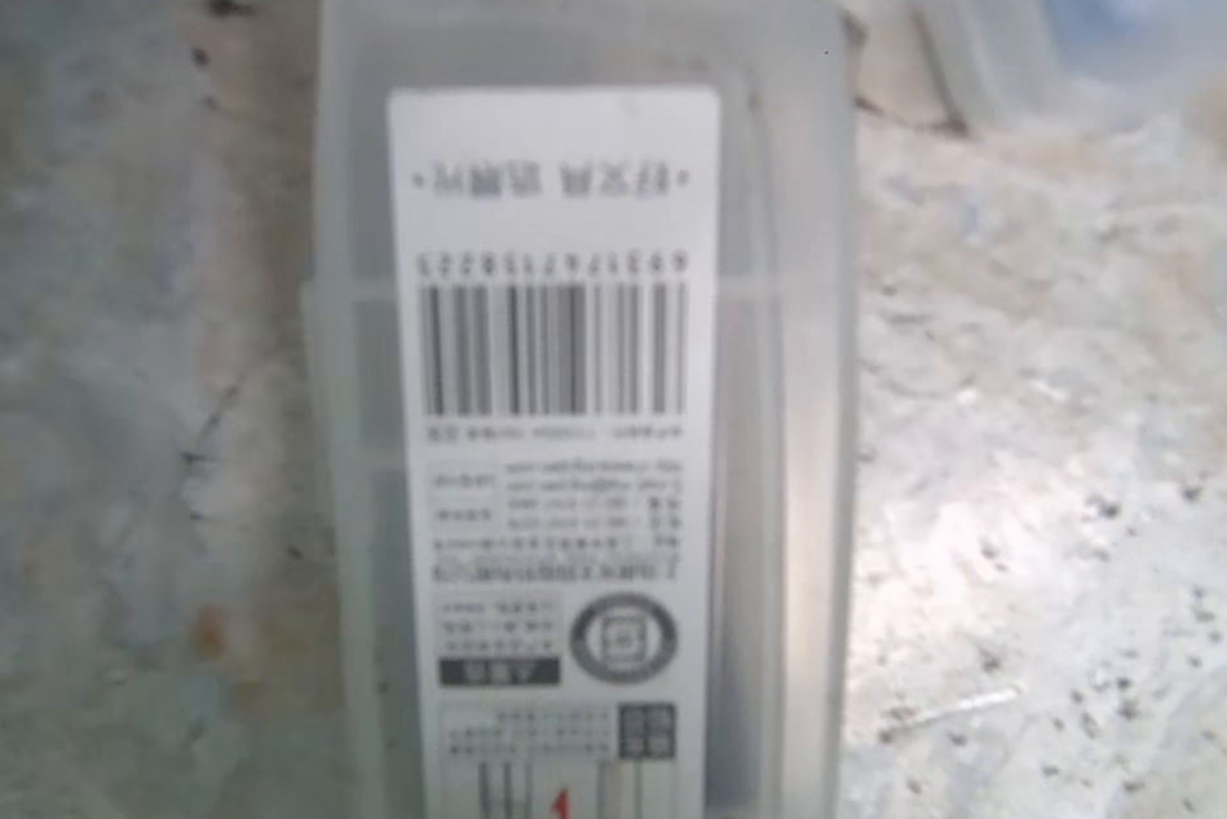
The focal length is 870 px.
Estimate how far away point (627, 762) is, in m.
0.076
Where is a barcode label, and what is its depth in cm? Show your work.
Location: (565, 347)
Edge pixels: (423, 351), (687, 348)
Size in pixels = sqrt((687 - 423)^2 + (351 - 348)^2) = 264 px
Real size ≈ 2.1 cm
Distance from the camera = focal length * real size / size in pixels = 870 * 2.1 / 264 = 6.9 cm
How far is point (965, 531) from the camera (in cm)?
9.2
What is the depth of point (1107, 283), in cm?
8.6
